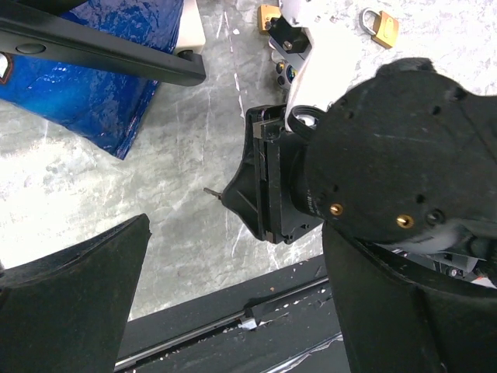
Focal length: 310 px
approach-axis distance from the jaw tips to the blue bag at 97,104: 114 millimetres.
lateral move to align with the brass padlock at 384,33: Right by 174 millimetres.
the blue bag at 97,104 left or right of hand: Left.
the brass padlock at 384,33 forward distance from tips along the approach axis: 314 millimetres.
